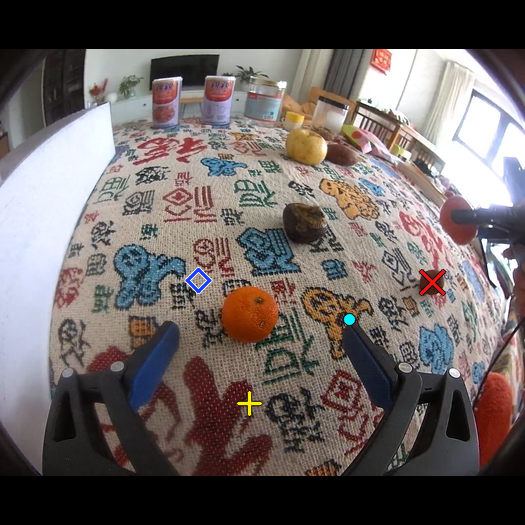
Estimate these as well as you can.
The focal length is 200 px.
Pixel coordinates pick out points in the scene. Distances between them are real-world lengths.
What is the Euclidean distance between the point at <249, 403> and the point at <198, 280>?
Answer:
About 0.087 meters.
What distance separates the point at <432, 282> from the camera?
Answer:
About 0.156 meters.
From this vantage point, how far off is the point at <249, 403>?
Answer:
About 0.095 meters.
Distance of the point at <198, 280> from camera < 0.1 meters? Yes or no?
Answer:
No.
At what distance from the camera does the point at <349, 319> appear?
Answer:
About 0.139 meters.
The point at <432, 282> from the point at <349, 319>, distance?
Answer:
About 0.118 meters.
